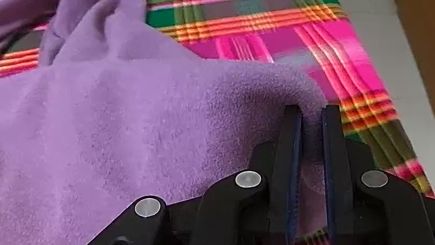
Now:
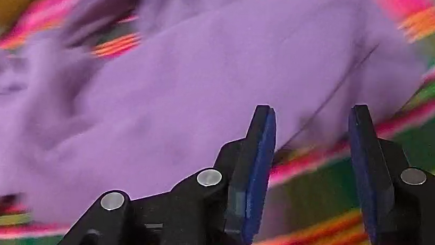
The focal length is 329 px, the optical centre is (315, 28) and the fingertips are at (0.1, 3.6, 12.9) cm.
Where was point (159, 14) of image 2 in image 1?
[69, 31]
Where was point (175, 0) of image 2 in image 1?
[88, 22]
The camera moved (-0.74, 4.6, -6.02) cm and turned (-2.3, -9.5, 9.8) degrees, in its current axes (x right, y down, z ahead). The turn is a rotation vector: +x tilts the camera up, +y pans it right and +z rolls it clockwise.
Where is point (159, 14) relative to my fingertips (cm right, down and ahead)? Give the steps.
In image 1: (69, 31)
Lens distortion: too large to triangulate
Depth by eye ≈ 32.6 cm
Right of the camera ≈ -16.8 cm
Down from the camera ≈ -1.5 cm
Offset = (right, down, depth) − fingertips = (-16.8, -1.5, 32.6) − (0.1, 3.6, 12.9) = (-16.9, -5.1, 19.7) cm
Between the fingers? no
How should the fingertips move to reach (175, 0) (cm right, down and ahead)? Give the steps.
In image 1: (88, 22)
Lens distortion: too large to triangulate
Depth by eye ≈ 33.4 cm
Right of the camera ≈ -15.2 cm
Down from the camera ≈ -3.0 cm
Offset = (right, down, depth) − fingertips = (-15.2, -3.0, 33.4) − (0.1, 3.6, 12.9) = (-15.3, -6.6, 20.5) cm
Between the fingers? no
